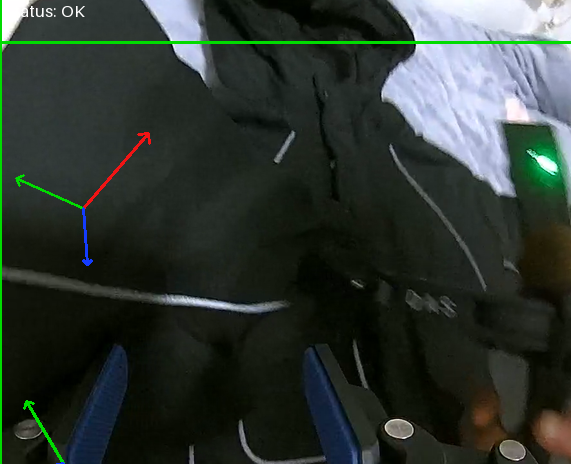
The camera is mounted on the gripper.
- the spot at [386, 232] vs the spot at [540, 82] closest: spot at [386, 232]
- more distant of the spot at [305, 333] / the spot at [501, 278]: spot at [501, 278]
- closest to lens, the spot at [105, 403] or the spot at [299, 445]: spot at [105, 403]
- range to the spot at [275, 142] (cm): 33.2
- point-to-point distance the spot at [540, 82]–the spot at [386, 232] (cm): 72.8
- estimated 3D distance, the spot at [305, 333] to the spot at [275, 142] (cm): 16.0
